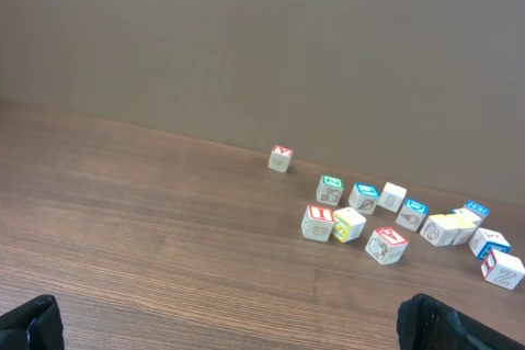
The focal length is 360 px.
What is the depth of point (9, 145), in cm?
49.2
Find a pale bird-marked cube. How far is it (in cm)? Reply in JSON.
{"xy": [502, 267], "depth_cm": 40.9}
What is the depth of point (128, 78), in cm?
59.5
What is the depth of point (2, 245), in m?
0.331
